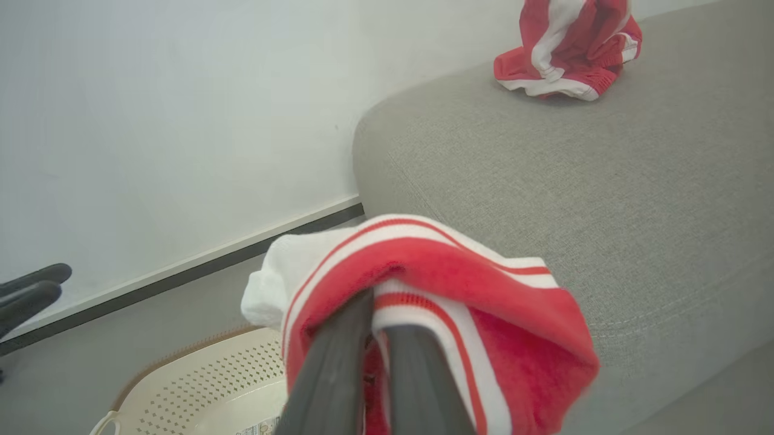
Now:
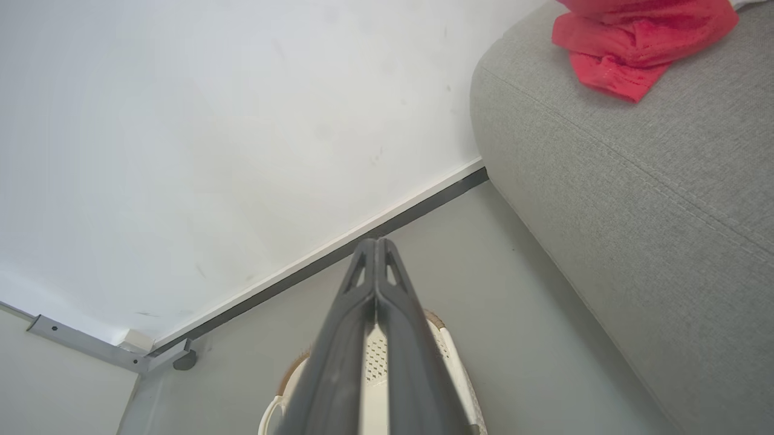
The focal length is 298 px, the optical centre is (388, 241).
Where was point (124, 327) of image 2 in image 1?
out of view
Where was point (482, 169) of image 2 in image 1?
[360, 204]
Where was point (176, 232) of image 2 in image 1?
[1, 219]
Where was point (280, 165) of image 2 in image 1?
[153, 165]
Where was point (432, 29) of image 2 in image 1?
[327, 77]
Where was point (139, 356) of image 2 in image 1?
out of view
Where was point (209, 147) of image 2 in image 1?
[67, 130]
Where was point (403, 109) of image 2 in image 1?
[294, 137]
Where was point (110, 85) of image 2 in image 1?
out of view
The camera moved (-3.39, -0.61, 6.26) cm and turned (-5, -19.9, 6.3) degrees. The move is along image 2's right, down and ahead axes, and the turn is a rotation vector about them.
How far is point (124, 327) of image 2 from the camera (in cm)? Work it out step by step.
Same point in image 1: out of view, so can't triangulate
Depth ≈ 88.5 cm
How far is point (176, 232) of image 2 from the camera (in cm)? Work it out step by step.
Same point in image 1: (1, 219)
Lens distortion: too large to triangulate
Depth ≈ 70.8 cm
